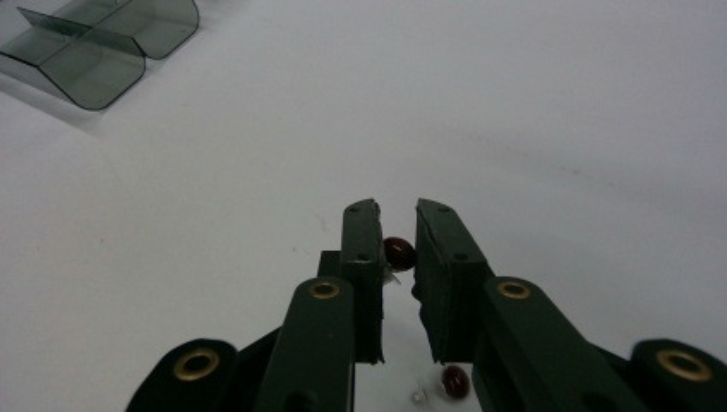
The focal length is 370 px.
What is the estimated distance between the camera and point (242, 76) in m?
0.26

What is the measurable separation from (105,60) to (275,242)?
0.20 m

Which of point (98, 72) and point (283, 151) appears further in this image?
point (98, 72)

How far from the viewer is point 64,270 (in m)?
0.19

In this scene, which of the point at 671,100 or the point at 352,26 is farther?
the point at 352,26

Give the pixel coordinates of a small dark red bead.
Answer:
(398, 253)

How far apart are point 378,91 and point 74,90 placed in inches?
7.94

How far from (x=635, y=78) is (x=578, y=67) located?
2.7 centimetres

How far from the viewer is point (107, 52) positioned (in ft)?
0.83

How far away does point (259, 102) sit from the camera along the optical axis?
0.781ft

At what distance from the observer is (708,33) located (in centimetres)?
20.1

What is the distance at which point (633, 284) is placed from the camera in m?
0.14

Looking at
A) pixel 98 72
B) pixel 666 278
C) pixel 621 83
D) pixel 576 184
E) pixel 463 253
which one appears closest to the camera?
pixel 463 253

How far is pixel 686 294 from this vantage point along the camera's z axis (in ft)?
0.44

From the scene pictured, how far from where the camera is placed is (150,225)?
0.645ft

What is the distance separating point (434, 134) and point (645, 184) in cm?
9.6

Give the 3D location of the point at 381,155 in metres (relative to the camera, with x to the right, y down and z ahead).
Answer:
(0.010, -0.027, 0.195)

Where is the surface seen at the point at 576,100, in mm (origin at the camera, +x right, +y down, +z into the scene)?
(111, -55, 191)
